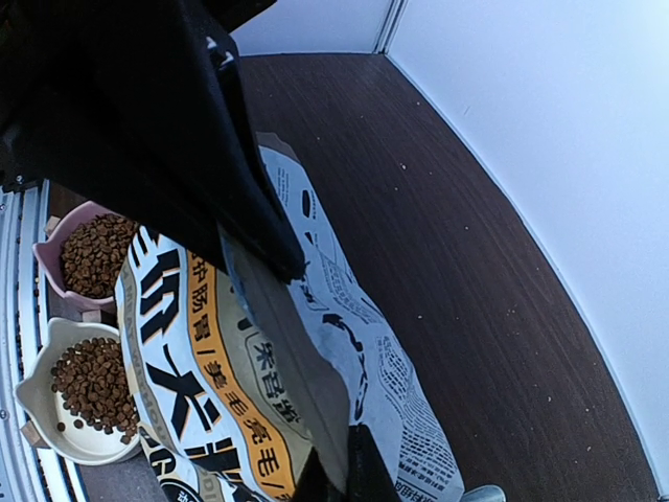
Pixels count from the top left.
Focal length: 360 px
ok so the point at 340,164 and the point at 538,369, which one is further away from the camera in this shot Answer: the point at 340,164
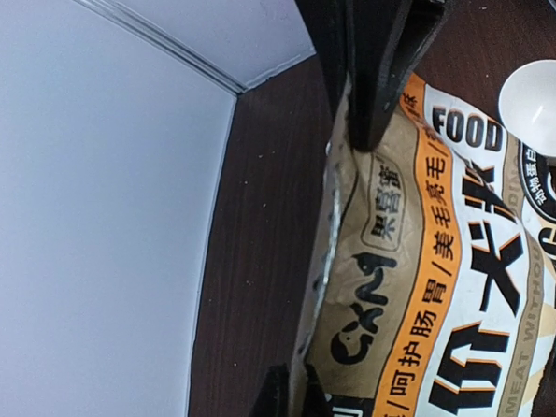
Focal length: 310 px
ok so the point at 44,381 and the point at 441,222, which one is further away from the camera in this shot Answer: the point at 44,381
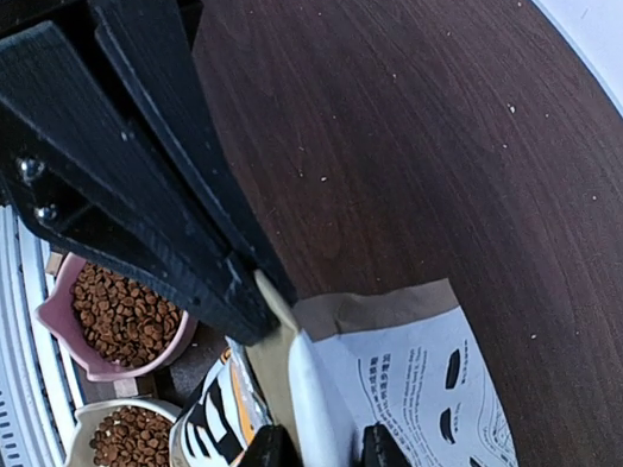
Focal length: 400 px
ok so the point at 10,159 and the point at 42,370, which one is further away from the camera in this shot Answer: the point at 42,370
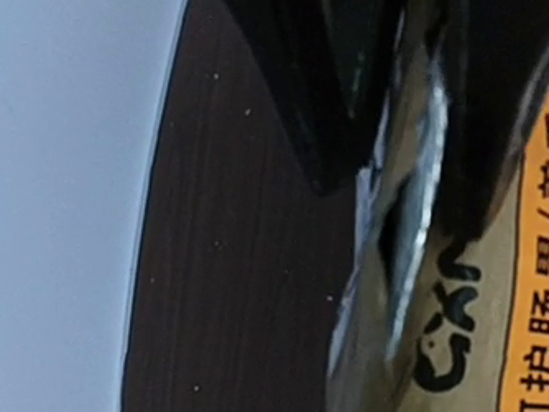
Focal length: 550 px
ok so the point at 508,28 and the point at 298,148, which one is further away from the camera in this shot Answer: the point at 298,148
